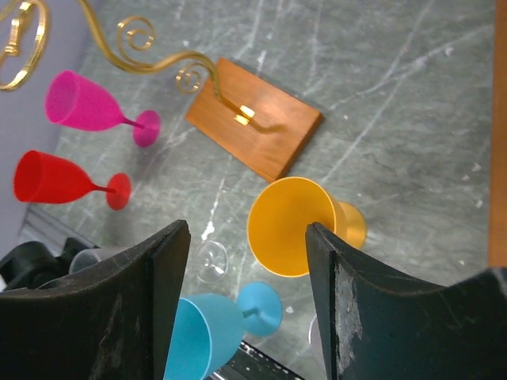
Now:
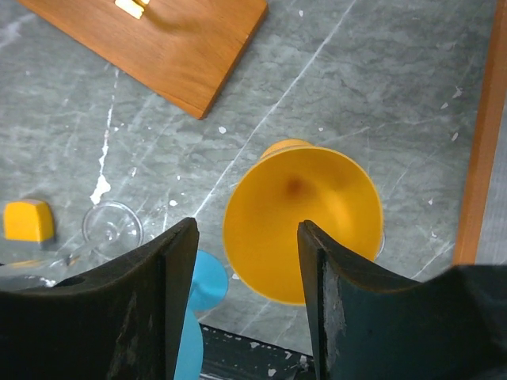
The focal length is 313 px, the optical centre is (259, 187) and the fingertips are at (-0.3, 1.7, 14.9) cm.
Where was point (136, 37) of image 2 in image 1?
[242, 136]
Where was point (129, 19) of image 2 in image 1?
[240, 126]
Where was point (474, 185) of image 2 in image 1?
[493, 249]
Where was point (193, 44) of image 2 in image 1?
[274, 139]
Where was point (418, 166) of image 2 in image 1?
[446, 228]
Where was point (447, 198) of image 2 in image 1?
[478, 260]
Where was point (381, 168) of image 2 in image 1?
[411, 228]
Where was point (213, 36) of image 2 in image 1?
[286, 133]
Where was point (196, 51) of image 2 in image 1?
[275, 143]
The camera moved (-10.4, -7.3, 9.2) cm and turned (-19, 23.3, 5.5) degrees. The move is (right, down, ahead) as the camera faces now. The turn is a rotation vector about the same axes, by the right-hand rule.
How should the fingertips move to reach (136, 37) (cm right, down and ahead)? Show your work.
Match in image 1: (242, 136)
Lens distortion: small
Corrected for the turn = (242, 136) rotated by (19, -23.3, -5.5) degrees = (78, 12)
Parallax in x = 78 - 136 = -58 px
Pixels from centre = 78 - 259 = -181 px
Depth = (focal length × move right - pixels from centre × move ahead) / parallax = (313 × (-10.4) - (-181) × 9.2) / (-58) = (-3255.2 - (-1665.2)) / (-58) = -1590 / (-58) = 27.4 cm
Right of the camera ≈ -10.9 cm
Down from the camera ≈ -13.3 cm
From the fingertips = (right, down, depth) - fingertips = (-10.9, -13.3, 27.4) - (-0.3, 1.7, 14.9) = (-10.6, -15.0, 12.5) cm
Between the fingers? no
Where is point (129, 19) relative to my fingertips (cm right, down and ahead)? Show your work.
Match in image 1: (240, 126)
Lens distortion: small
Corrected for the turn = (240, 126) rotated by (19, -23.3, -5.5) degrees = (72, -3)
Parallax in x = 72 - 129 = -57 px
Pixels from centre = 72 - 259 = -187 px
Depth = (focal length × move right - pixels from centre × move ahead) / parallax = (313 × (-10.4) - (-187) × 9.2) / (-57) = (-3255.2 - (-1720.4)) / (-57) = -1534.8 / (-57) = 26.9 cm
Right of the camera ≈ -11.4 cm
Down from the camera ≈ -14.7 cm
From the fingertips = (right, down, depth) - fingertips = (-11.4, -14.7, 26.9) - (-0.3, 1.7, 14.9) = (-11.1, -16.4, 12.0) cm
Between the fingers? no
